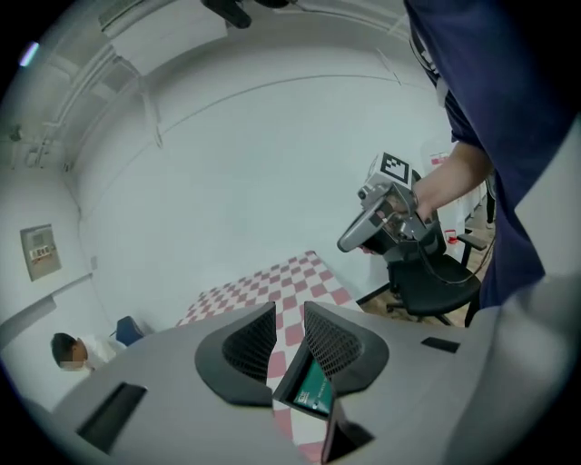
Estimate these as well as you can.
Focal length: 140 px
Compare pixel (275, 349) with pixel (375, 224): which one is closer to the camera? Pixel (375, 224).
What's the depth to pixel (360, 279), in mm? 1138 millimeters.
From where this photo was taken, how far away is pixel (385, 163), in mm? 185 millimeters.
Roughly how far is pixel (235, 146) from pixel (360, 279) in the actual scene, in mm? 1487 millimeters.
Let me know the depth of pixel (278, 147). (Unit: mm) 864 millimeters.
